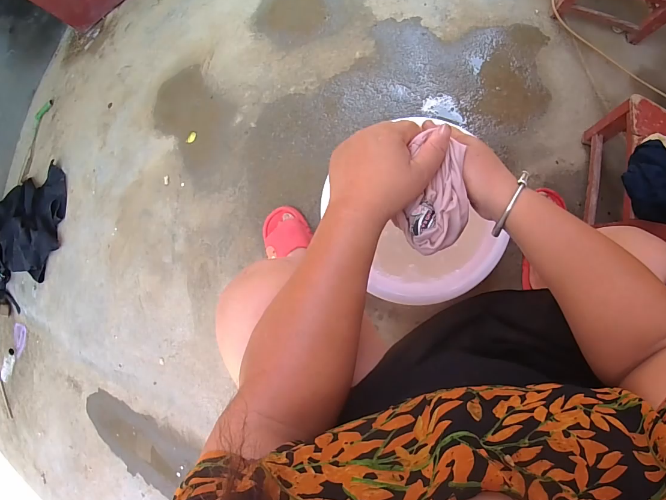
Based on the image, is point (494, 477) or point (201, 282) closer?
point (494, 477)

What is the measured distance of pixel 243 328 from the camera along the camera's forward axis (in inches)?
12.88

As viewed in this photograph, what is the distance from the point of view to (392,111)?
79.6 centimetres

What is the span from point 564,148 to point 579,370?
62.4 cm

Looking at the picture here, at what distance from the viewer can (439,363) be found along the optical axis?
1.282 feet

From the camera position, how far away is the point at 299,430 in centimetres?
25.8

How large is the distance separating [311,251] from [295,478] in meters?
0.18

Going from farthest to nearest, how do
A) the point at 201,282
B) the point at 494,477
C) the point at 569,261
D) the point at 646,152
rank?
the point at 201,282 > the point at 646,152 > the point at 569,261 > the point at 494,477

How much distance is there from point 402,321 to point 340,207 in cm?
50.4

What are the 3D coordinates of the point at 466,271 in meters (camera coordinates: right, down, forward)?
(0.259, 0.040, 0.686)

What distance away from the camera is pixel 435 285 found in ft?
2.22

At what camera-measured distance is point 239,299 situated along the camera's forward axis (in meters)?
0.34

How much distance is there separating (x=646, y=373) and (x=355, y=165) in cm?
29.8

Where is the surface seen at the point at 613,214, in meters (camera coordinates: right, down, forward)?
(0.643, -0.107, 0.682)

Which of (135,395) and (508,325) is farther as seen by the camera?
(135,395)

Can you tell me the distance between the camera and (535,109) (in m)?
0.73

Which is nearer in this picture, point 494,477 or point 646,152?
point 494,477

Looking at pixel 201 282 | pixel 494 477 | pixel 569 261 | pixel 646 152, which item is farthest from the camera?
pixel 201 282

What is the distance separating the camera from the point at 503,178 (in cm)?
31.1

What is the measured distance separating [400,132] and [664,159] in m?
0.40

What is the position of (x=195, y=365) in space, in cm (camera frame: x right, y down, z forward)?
(-36.0, 27.5, 86.4)

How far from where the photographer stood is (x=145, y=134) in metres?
0.92

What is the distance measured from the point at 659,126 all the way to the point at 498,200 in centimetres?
47.2
